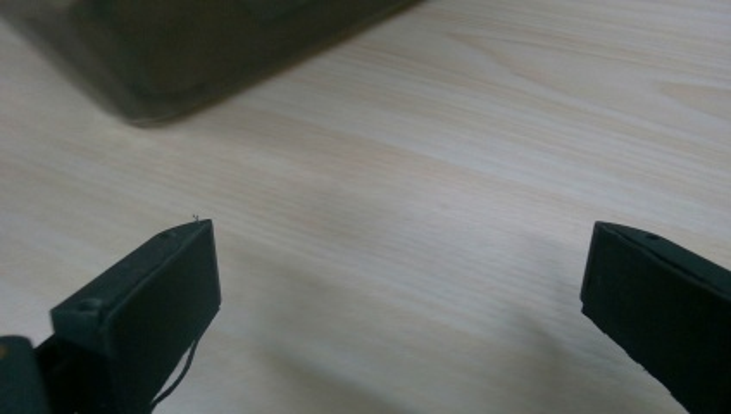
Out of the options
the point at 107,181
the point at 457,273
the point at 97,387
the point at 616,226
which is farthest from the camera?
the point at 107,181

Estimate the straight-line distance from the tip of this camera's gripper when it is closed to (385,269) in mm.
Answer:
15

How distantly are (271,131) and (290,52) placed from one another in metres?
0.041

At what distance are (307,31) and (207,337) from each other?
125mm

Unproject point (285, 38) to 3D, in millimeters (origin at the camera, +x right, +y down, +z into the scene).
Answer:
(-33, -69, 155)

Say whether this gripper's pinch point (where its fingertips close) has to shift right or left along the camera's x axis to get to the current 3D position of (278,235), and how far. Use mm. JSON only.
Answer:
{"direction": "left", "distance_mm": 38}

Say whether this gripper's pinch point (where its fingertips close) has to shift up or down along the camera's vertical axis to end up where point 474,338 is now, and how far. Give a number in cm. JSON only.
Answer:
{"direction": "down", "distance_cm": 3.1}

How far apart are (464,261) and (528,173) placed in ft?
0.138

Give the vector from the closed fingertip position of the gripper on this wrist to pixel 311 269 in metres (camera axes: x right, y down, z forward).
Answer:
(-0.026, 0.014, 0.007)

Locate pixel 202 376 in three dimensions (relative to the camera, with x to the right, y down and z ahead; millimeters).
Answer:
(-46, 48, 105)

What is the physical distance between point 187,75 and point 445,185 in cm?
10.3

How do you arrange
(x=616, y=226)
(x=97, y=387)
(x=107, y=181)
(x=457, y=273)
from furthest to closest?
(x=107, y=181), (x=457, y=273), (x=616, y=226), (x=97, y=387)

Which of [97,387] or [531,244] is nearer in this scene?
[97,387]

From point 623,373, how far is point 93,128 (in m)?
0.205

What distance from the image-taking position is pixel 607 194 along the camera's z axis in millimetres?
128

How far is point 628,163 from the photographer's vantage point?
0.133 metres

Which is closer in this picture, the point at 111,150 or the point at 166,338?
the point at 166,338

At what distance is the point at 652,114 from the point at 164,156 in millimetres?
189

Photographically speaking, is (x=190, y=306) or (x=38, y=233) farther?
(x=38, y=233)

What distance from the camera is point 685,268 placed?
64 mm

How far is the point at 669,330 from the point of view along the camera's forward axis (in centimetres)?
6.6

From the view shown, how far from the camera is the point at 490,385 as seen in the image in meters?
0.101

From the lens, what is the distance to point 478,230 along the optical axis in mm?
123

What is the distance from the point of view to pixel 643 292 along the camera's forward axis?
70 millimetres

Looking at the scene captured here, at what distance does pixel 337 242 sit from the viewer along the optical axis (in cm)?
12.3

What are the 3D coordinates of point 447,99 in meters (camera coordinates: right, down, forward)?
(0.033, -0.043, 0.152)

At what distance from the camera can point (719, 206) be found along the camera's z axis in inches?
4.86
